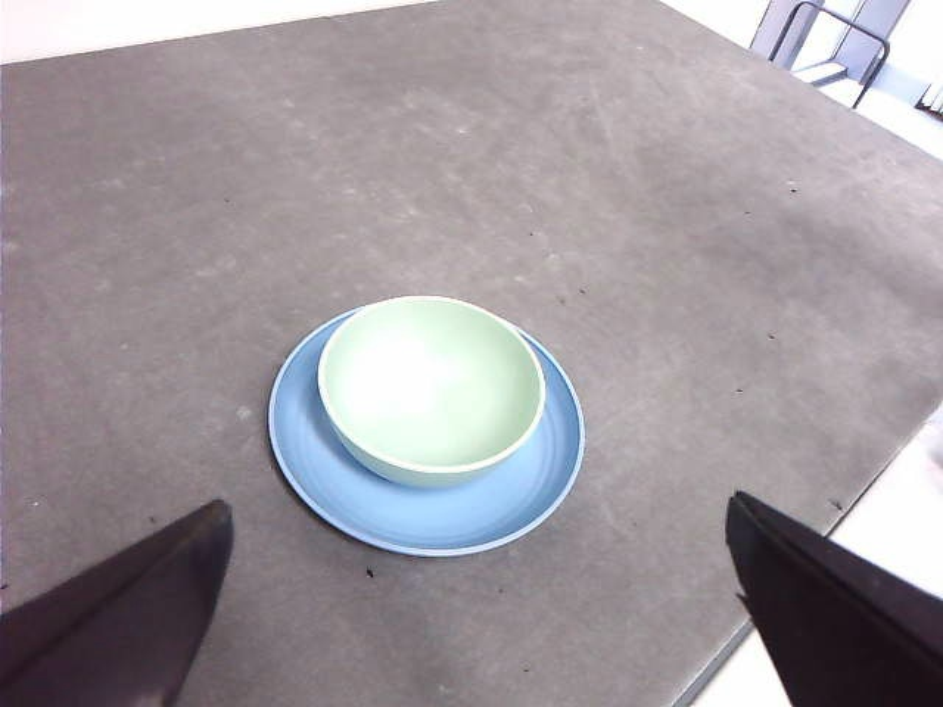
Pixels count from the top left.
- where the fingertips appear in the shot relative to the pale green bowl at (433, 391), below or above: below
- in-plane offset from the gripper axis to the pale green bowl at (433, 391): left: 3 centimeters / down: 11 centimeters
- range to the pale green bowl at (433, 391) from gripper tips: 34 centimeters
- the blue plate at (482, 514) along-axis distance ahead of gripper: 24 centimeters
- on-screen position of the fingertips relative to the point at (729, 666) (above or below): above
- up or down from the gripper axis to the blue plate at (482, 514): down
